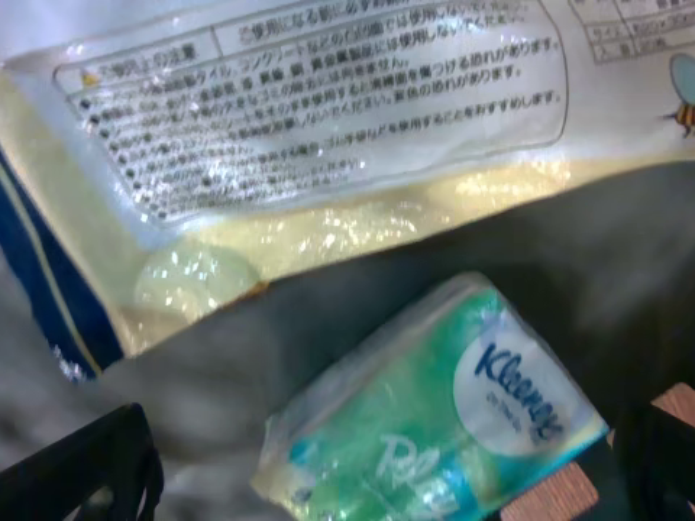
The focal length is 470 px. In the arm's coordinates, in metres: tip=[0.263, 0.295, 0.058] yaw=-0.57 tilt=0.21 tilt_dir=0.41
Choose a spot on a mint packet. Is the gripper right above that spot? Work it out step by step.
Mint packet: pixel (448, 414)
Where the gripper would land: (379, 411)
Error right in the picture ≈ 0.014 m
Error up in the picture ≈ 0.000 m
Picture right, in the arm's axes = (cos(yaw), sin(yaw)) = (cos(-0.57), sin(-0.57)) = (0.842, -0.540)
Picture up, in the arm's axes = (-sin(yaw), cos(yaw)) = (0.540, 0.842)
Move = error right * picture right + error up * picture up = 0.014 * (0.842, -0.540) + 0.000 * (0.540, 0.842) = (0.012, -0.008) m
Target = tip + move = (0.263, 0.295) + (0.012, -0.008) = (0.275, 0.287) m
Length of the move = sqrt(0.012^2 + (-0.008)^2) = 0.014 m
Lined up (within 0.02 m)? 0.014 < 0.02, so yes
